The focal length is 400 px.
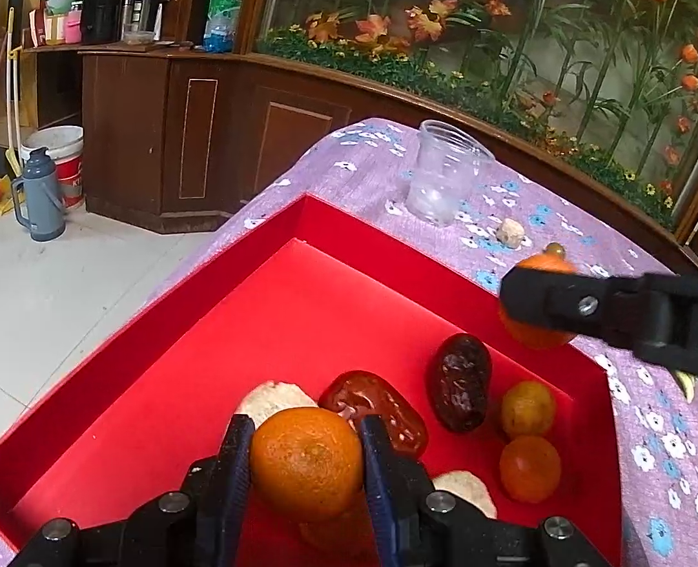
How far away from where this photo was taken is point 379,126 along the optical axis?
0.59 m

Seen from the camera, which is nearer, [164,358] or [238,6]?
[164,358]

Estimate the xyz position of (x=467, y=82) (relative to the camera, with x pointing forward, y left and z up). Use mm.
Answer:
(1193, -417, 690)

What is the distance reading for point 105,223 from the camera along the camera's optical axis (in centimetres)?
142.7

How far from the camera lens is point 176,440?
0.13 meters

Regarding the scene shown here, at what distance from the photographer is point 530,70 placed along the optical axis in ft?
3.68

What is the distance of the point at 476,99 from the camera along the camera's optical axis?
121.5 centimetres

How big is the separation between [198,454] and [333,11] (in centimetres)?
140.4

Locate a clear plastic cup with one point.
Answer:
[445, 172]

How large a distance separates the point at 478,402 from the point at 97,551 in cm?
16.6

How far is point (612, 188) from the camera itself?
4.001ft

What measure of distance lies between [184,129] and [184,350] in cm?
134.4

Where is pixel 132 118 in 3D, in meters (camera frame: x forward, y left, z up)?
(1.198, 0.760, 0.623)

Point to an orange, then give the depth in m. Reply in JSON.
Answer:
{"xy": [307, 456], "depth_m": 0.095}

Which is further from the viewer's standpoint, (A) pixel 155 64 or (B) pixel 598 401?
(A) pixel 155 64

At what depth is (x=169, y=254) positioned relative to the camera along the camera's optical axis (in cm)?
138.5

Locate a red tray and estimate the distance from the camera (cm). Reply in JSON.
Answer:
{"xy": [154, 352], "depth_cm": 15.0}

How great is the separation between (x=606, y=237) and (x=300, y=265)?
1.994 ft

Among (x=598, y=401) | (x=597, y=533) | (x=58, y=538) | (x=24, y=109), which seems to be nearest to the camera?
(x=58, y=538)

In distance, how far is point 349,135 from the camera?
53.0 cm
